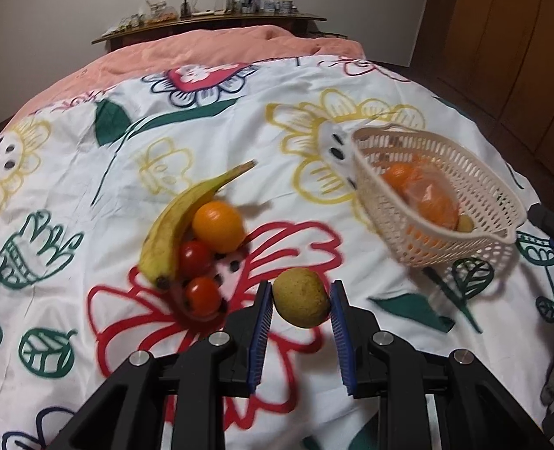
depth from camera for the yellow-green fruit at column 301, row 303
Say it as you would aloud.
one hundred ten millimetres
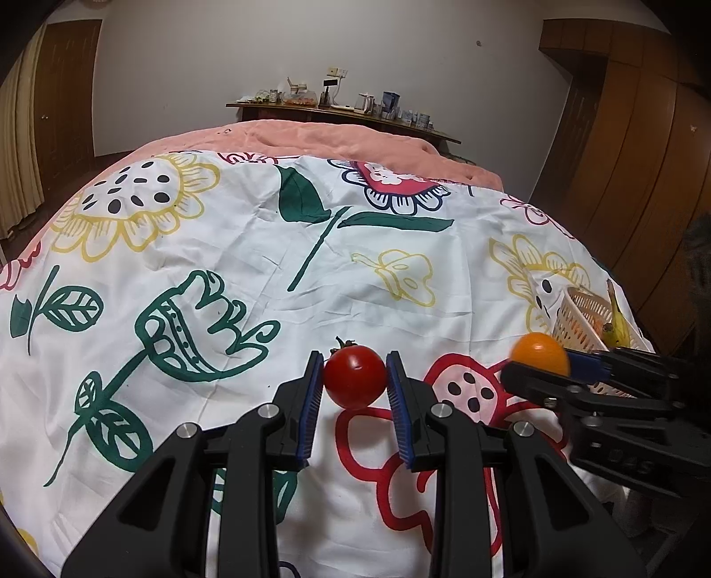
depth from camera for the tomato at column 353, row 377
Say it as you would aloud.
one hundred eleven millimetres
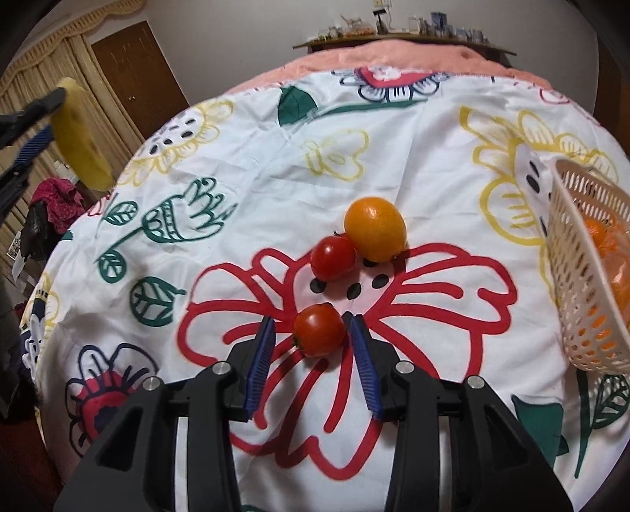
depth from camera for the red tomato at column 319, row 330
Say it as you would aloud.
one hundred sixteen millimetres
